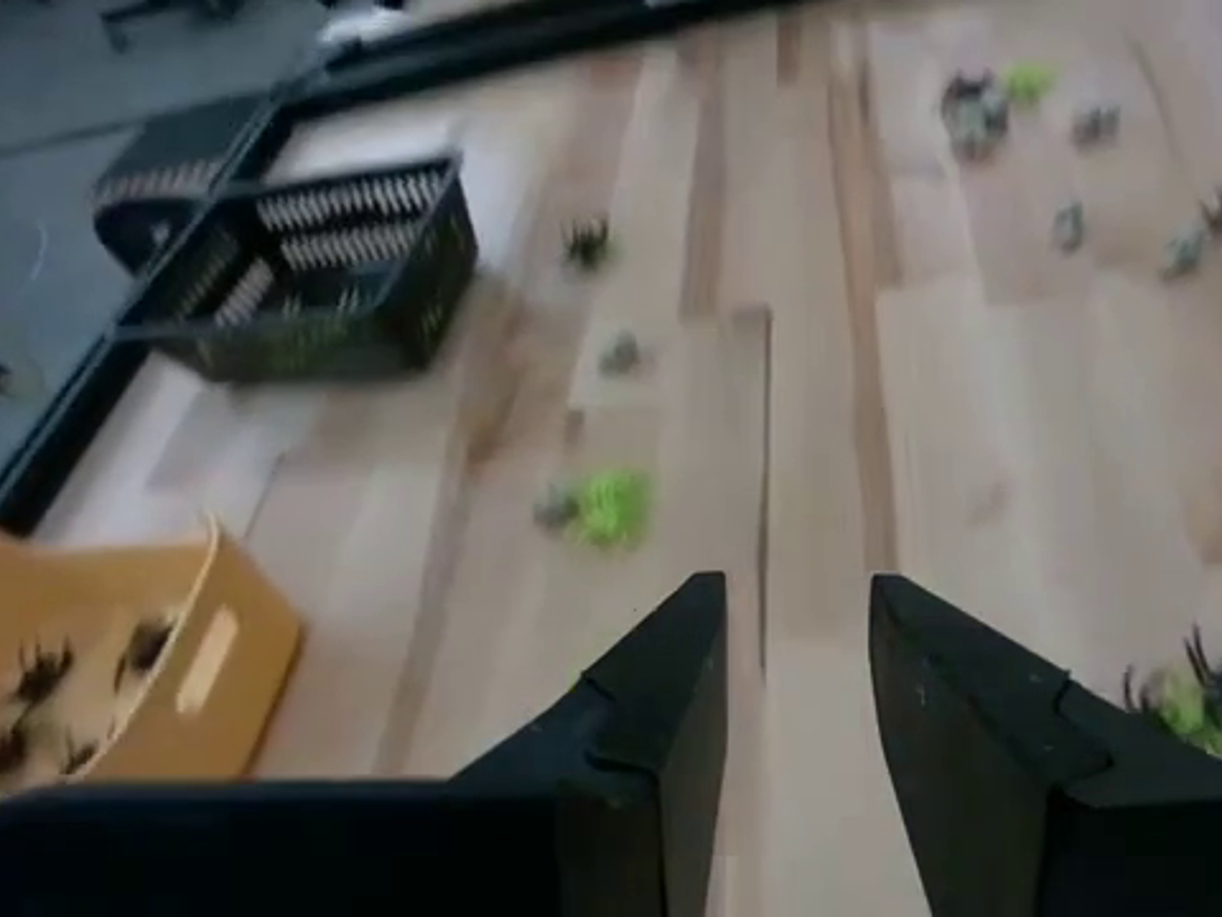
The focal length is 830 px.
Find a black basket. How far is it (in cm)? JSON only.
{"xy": [306, 284], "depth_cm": 45.7}
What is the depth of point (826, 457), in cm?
30.1
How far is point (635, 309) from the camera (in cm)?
37.8
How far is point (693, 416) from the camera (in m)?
0.33
